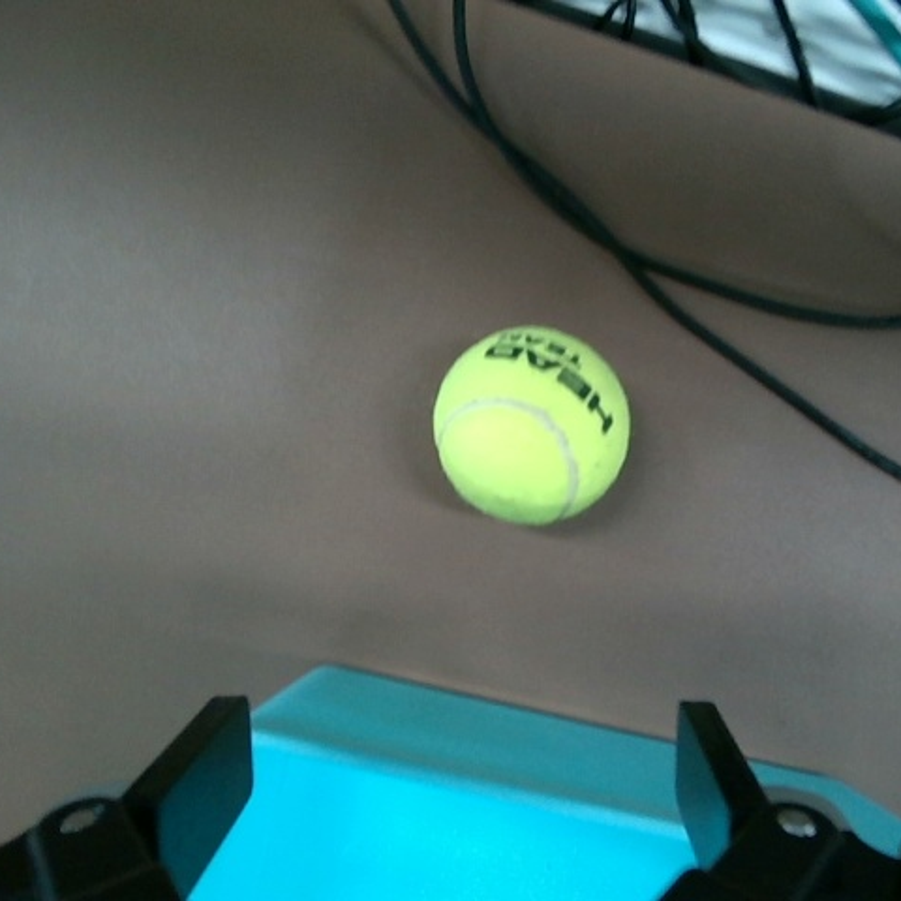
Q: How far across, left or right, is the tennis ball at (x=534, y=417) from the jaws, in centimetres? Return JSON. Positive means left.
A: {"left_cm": -1.6}
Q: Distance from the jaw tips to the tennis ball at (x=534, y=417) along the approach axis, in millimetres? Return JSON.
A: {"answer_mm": 68}
